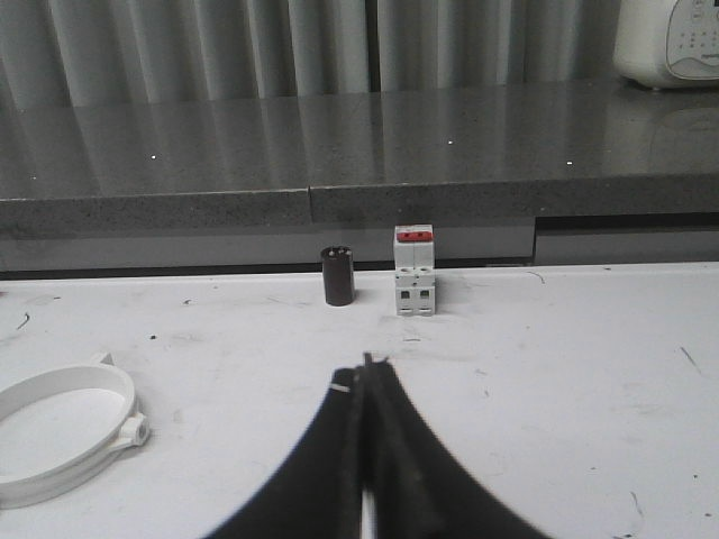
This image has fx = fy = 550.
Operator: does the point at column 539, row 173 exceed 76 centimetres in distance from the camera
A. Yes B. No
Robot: B.
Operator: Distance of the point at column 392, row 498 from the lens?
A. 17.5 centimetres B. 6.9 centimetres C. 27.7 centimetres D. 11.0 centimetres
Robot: B.
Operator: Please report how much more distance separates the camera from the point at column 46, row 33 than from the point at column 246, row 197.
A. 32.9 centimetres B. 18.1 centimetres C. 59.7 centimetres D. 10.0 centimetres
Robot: C.
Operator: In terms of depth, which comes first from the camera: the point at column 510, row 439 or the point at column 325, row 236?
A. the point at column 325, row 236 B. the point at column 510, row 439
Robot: B.
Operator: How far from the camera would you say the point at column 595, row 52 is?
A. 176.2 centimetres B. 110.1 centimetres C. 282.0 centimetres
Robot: B.
